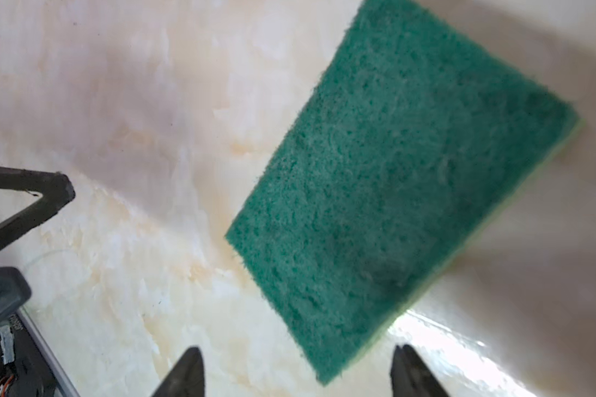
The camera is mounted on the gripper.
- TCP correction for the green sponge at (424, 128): right 4 centimeters; up 5 centimeters
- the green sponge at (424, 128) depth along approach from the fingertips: 4 centimeters
